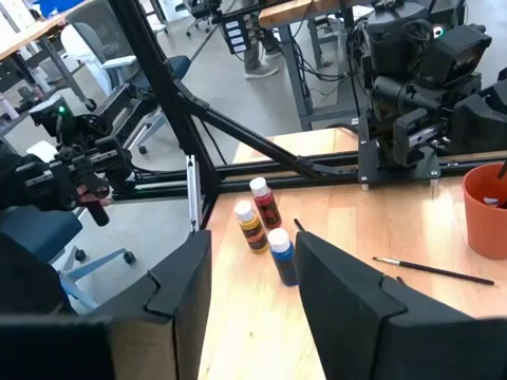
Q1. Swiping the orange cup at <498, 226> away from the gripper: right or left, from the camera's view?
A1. right

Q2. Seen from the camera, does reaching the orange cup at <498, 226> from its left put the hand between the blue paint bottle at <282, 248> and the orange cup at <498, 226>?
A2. yes

